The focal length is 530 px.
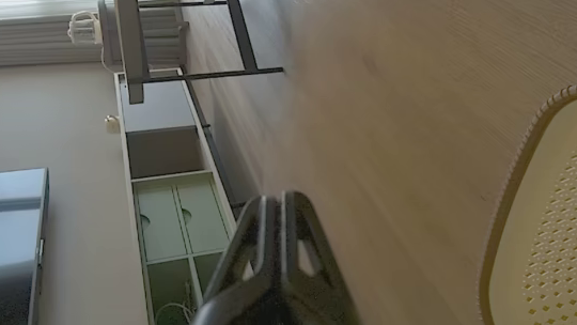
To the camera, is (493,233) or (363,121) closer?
(493,233)

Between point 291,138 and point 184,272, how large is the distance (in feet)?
1.871

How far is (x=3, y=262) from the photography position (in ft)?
6.589

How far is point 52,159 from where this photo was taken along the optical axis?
2700mm

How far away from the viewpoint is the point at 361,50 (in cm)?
108.7

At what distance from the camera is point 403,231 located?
1.020 metres

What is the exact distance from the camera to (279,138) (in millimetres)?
1730

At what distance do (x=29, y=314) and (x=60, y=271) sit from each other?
12.09 inches

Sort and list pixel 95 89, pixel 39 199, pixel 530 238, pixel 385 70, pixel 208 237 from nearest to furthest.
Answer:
pixel 530 238 → pixel 385 70 → pixel 208 237 → pixel 39 199 → pixel 95 89

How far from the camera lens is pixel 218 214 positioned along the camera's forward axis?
6.396 feet

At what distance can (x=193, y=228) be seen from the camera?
1.866 meters

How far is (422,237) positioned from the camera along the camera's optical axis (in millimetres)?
952

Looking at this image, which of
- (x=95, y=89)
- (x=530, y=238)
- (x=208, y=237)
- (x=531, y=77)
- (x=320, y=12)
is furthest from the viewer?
(x=95, y=89)

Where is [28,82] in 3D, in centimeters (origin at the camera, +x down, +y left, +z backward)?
(-50.9, 167.0, -333.7)

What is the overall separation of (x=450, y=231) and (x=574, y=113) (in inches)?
18.72

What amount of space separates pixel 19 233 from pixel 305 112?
138.2 centimetres

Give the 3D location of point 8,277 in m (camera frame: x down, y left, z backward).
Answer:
(0.422, 1.027, -1.949)

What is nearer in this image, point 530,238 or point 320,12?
point 530,238

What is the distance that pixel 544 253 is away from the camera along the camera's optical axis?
504 mm

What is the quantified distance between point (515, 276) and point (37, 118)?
3030 mm

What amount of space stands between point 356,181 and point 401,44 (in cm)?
36.5

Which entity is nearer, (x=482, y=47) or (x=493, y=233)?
(x=493, y=233)

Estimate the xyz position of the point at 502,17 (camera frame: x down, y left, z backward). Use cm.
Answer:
(-18.7, -27.7, -67.9)
